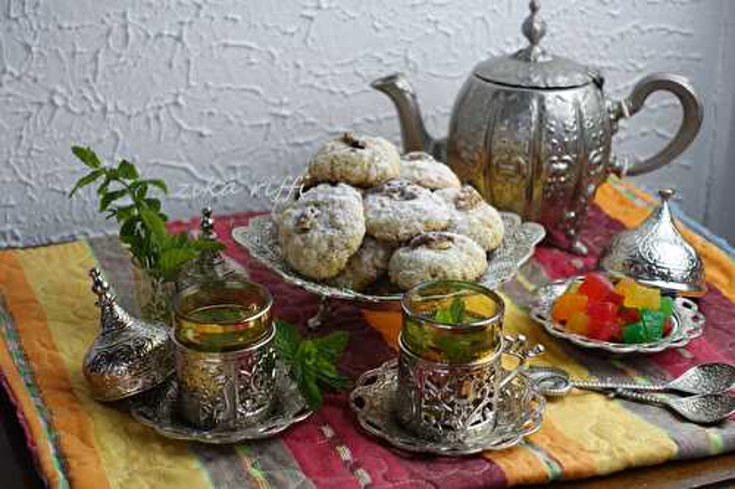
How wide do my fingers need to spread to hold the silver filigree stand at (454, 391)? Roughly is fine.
0.09 meters.
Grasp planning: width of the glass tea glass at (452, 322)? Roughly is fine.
0.06 meters.
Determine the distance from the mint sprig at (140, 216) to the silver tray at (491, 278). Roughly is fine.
0.23 meters.
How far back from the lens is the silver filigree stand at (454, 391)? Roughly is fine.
0.92 meters.
